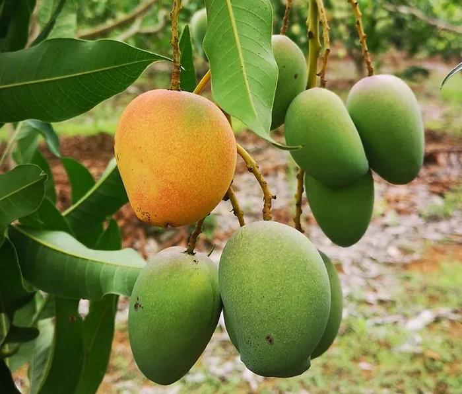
(1) Planning a pinch grasp on the green leaf at column 74, row 265: how wide is it (centimetres)? Tell me briefly.
Solution: Just about 5 cm.
(2) gripper aperture needed for the small unripe fruit at column 173, row 313 (centimetres)? Tell me briefly.
Solution: Probably around 7 cm.
(3) Grasp planning: width of the ripe orange mango at column 173, row 157 (centimetres)? Tell me briefly.
Solution: About 9 cm.
(4) What size is the small unripe fruit at column 173, row 313 along its longest edge (centimetres)? Tell me briefly.
Solution: About 10 cm.
